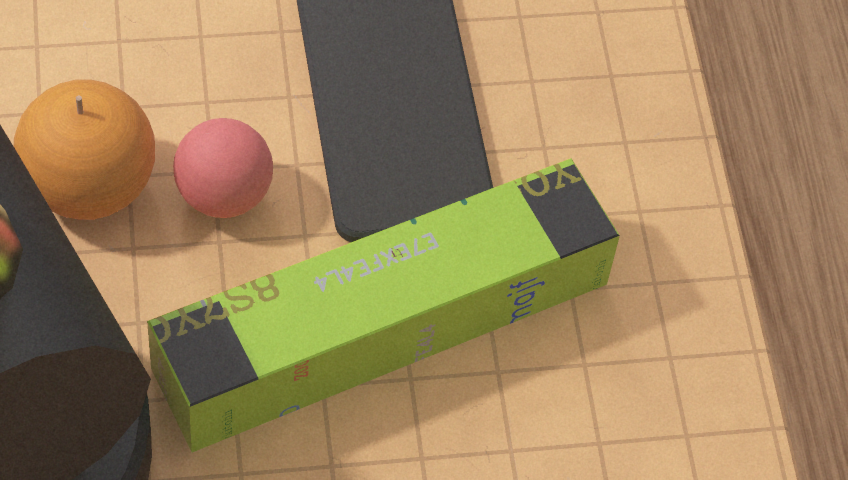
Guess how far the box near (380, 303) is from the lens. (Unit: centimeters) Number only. 89.8
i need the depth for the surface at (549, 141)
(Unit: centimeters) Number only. 99.7
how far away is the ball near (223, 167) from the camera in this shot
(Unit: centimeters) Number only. 93.1
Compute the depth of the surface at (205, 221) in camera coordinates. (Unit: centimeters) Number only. 96.3
